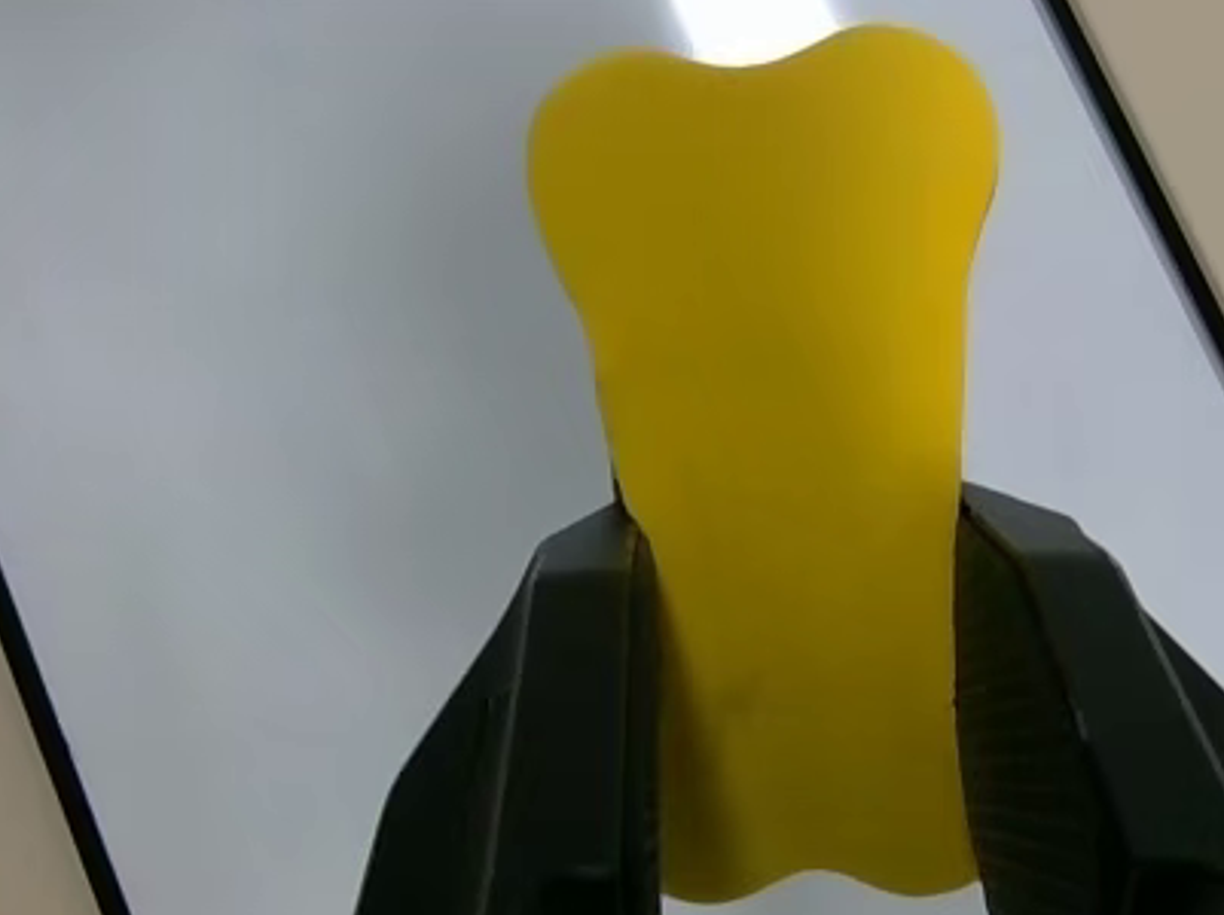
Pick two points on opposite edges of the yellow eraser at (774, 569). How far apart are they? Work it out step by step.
True size ≈ 6.4 cm
Edge pixels: (760, 65), (784, 876)
Size in the image = √((784 − 760)² + (876 − 65)²) = 811 px
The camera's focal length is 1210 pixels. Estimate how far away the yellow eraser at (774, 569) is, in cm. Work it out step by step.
Depth = focal length × true size / size in the image = 1210 × 6.4 / 811 = 9.5 cm
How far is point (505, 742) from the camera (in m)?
0.070
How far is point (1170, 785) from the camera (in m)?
0.065
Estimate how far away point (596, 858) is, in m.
0.062
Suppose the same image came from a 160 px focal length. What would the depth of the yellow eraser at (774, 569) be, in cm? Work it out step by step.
Depth = focal length × true size / size in the image = 160 × 6.4 / 811 = 1.3 cm
